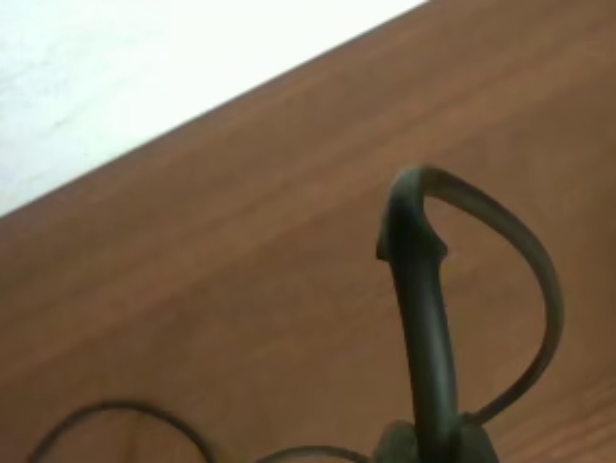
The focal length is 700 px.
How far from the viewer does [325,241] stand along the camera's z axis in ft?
1.976

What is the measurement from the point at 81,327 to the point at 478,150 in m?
0.368

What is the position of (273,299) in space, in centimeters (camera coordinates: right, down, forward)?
(-2.5, 5.6, 59.7)

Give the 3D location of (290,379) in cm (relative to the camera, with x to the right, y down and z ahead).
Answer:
(-1.1, 11.6, 56.8)

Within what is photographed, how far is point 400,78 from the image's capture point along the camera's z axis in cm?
63.8

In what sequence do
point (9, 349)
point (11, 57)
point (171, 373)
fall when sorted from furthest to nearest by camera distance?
point (9, 349), point (171, 373), point (11, 57)

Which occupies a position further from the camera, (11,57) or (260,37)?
(260,37)

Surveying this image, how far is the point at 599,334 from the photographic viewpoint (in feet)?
1.658

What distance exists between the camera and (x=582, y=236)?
536 mm

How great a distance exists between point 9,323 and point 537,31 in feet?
1.738

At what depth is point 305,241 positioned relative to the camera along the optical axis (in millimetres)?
608

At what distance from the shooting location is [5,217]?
704mm

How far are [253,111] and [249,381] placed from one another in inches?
9.77

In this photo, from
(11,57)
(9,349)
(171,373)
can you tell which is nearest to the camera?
(11,57)

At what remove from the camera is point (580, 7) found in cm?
61.1

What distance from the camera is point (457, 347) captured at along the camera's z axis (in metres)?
0.537

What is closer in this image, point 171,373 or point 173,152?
point 171,373

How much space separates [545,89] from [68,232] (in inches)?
17.49

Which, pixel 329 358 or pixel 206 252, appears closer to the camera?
pixel 329 358

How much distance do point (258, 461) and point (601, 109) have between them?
1.315 feet

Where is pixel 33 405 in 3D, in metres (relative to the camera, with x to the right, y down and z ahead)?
(-0.217, 0.141, 0.627)

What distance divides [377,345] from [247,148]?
221 millimetres

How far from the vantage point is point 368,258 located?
585mm
